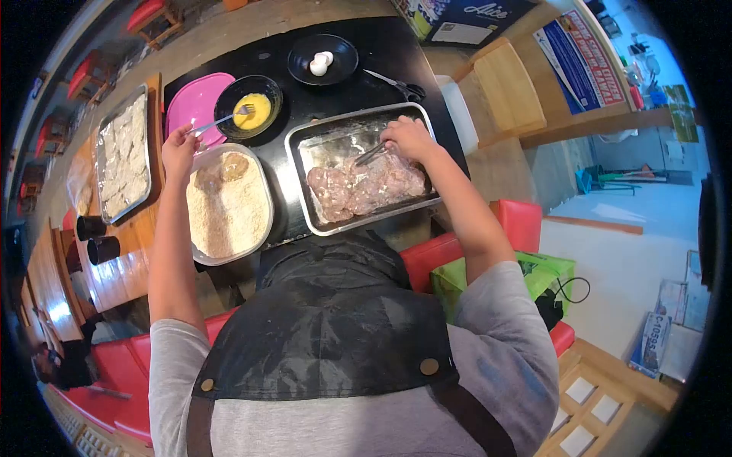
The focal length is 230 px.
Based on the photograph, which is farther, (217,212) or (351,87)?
(351,87)

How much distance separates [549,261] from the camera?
1.709 ft

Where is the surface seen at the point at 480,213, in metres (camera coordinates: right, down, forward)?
(0.185, -0.026, 0.324)

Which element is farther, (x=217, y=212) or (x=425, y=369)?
(x=217, y=212)

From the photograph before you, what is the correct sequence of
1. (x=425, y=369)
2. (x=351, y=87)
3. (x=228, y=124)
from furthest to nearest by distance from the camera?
1. (x=351, y=87)
2. (x=228, y=124)
3. (x=425, y=369)

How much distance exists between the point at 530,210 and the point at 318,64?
1.036 m

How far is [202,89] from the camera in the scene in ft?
1.403

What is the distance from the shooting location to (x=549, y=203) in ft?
4.718

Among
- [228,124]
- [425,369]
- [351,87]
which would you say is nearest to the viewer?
[425,369]

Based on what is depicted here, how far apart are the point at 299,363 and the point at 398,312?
0.100m

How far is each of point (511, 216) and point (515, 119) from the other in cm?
44.4

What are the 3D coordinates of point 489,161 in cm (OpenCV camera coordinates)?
(87.1, -46.8, 134.5)

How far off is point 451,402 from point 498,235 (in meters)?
0.252

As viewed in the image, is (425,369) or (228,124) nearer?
(425,369)

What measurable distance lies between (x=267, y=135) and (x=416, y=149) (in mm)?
353

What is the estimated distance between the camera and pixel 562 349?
1.310 feet

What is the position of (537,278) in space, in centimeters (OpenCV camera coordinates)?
(48.4, 13.0, 48.9)

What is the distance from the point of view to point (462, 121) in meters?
0.819

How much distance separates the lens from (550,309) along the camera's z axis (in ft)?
1.468

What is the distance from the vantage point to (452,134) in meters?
0.553

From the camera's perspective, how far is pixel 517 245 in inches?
34.38

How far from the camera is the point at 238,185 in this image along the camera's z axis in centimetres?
44.8

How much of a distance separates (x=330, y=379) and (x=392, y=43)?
2.508ft
